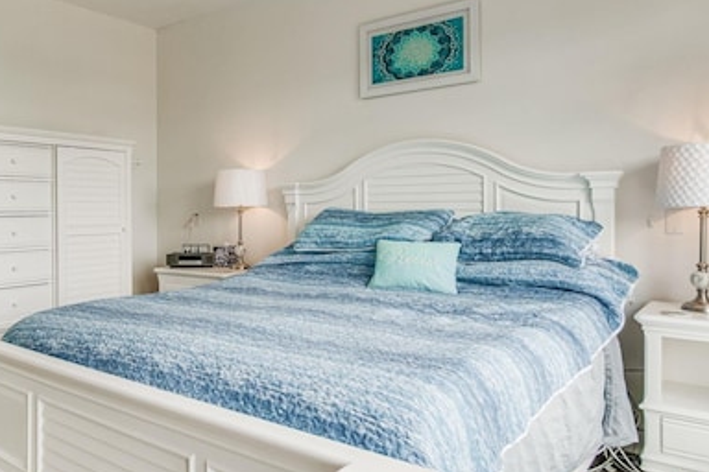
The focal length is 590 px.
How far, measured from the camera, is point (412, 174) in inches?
135

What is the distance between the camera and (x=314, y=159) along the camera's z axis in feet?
12.8

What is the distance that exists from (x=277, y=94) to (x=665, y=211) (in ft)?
8.08

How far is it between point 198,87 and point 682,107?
3.24 meters

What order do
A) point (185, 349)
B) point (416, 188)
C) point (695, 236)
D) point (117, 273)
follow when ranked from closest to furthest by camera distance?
point (185, 349), point (695, 236), point (416, 188), point (117, 273)

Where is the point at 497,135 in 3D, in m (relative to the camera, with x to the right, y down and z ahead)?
(0.76, -0.55, 3.26)

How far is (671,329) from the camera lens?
240 centimetres

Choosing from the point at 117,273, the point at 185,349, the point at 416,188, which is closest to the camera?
the point at 185,349

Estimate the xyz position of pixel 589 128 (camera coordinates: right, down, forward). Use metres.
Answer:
(1.14, -0.54, 3.01)

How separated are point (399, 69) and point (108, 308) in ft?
7.24

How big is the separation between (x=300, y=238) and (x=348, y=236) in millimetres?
330

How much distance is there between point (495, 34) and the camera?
3.23 meters

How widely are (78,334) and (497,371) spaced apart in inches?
51.3

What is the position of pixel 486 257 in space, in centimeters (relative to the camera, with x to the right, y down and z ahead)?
(59, 9, 275)

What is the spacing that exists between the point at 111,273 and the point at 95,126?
1180 mm

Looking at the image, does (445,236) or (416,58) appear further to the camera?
(416,58)

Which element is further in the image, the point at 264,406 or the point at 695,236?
the point at 695,236

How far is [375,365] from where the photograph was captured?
4.83 feet

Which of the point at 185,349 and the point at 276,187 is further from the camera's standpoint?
the point at 276,187

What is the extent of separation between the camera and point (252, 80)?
4.19 meters

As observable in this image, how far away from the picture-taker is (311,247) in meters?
3.26

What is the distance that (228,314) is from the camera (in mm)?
2092

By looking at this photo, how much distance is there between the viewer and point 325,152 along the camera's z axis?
386 cm
